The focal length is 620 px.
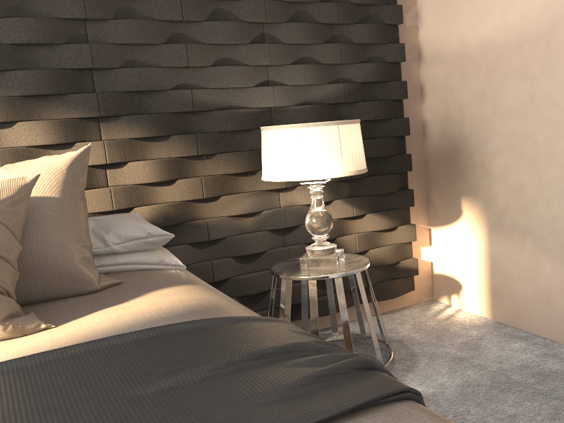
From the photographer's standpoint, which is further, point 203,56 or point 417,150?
point 417,150

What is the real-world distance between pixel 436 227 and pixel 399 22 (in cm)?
117

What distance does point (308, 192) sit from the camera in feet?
10.3

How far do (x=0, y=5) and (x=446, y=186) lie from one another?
7.44 ft

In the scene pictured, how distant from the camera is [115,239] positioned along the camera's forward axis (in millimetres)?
2328

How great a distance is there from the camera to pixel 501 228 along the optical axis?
302 cm

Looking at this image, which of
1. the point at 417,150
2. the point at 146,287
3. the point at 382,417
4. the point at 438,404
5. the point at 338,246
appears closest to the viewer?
the point at 382,417

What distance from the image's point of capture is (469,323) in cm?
316

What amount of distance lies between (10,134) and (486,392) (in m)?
2.14

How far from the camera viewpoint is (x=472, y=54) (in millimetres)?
3048

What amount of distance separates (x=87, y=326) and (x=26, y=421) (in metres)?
0.58

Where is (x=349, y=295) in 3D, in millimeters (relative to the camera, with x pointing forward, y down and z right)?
(3322, 455, 365)

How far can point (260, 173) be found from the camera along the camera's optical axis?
3.03 metres

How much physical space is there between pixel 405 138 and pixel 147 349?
7.72ft

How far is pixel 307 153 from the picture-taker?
2481mm

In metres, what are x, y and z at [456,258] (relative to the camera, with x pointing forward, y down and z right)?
(3.38, 0.27, 0.98)

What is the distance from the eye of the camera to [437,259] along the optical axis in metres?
3.55

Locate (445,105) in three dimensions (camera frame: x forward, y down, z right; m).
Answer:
(3.29, -0.58, 0.89)

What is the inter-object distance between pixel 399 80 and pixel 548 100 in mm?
920

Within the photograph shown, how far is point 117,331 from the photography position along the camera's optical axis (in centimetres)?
160

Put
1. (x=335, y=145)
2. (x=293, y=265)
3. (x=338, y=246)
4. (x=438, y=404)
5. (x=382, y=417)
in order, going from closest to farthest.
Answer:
(x=382, y=417) < (x=438, y=404) < (x=335, y=145) < (x=293, y=265) < (x=338, y=246)

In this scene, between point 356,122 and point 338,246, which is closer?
point 356,122

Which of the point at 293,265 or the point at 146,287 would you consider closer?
the point at 146,287
